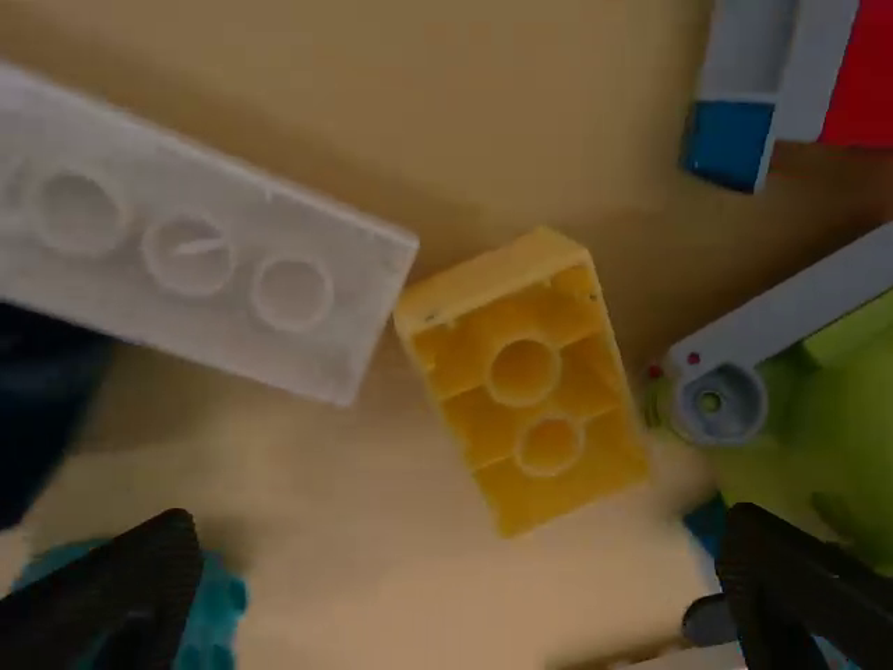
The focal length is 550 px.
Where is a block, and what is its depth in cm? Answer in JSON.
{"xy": [507, 334], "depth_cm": 9.1}
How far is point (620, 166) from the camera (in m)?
0.107
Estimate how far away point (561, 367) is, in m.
0.097
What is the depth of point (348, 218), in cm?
8.9
